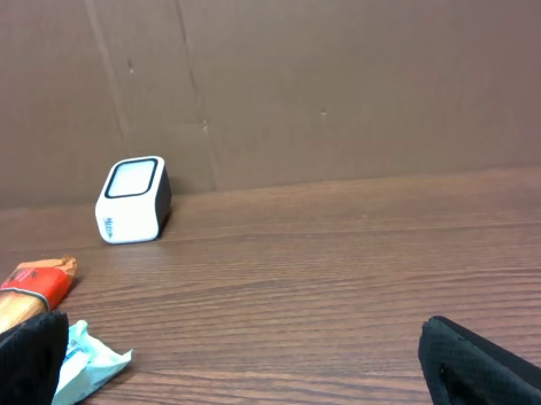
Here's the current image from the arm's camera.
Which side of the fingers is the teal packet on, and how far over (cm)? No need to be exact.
Left by 12 cm.
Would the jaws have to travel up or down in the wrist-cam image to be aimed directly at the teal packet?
Down.
